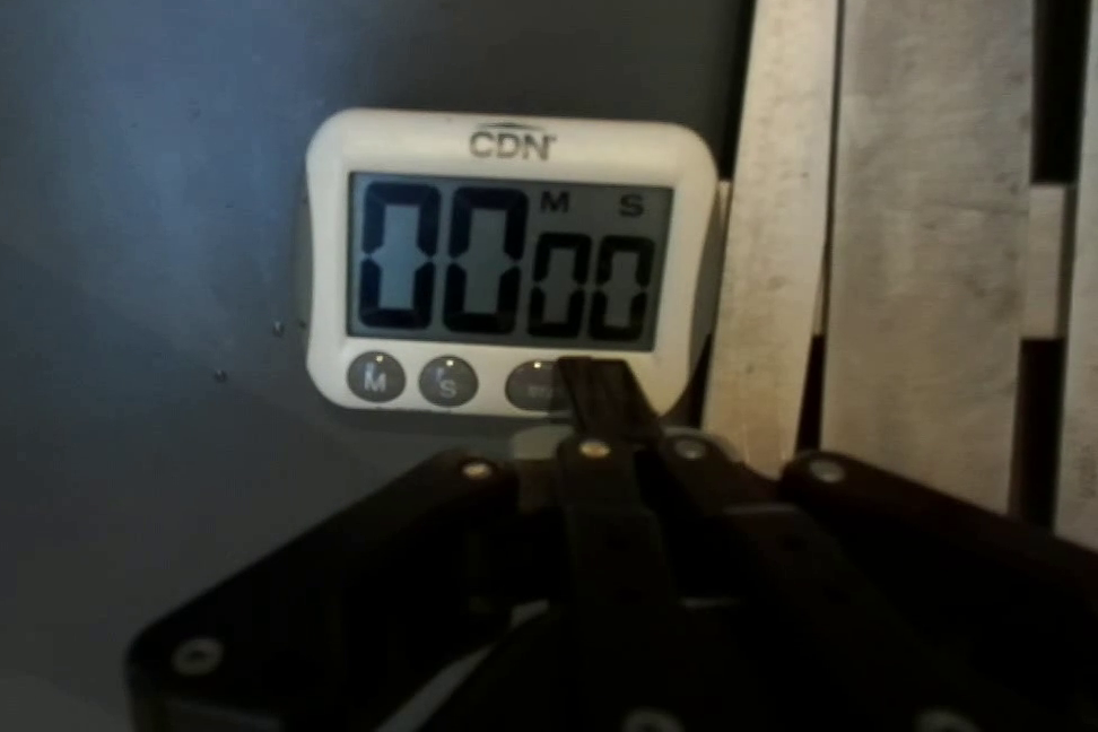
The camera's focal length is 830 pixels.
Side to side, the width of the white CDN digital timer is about 7.8 cm.
